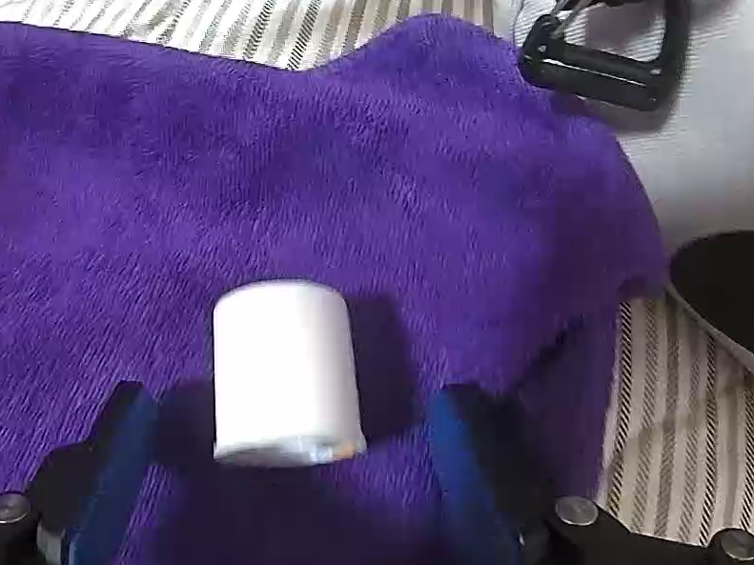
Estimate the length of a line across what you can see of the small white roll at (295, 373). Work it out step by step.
True size ≈ 2.7 cm
Edges: (214, 373), (354, 373)
Size in pixels = 354 - 214 = 140 px
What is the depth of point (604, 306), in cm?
10.2
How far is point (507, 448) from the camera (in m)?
0.090
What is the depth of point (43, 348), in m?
0.133
